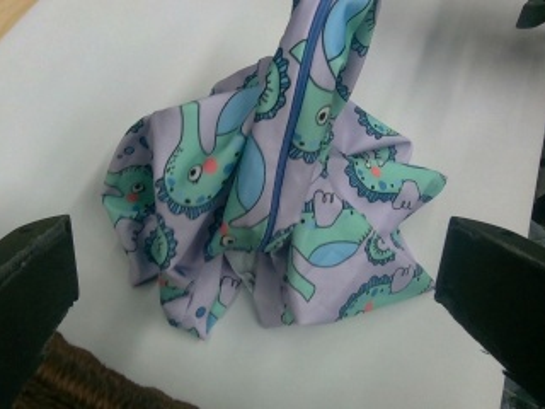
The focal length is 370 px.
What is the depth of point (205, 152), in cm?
18.8
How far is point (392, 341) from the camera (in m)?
0.280
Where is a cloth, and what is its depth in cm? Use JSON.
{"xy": [271, 190], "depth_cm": 17.9}
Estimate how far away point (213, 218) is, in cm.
20.7
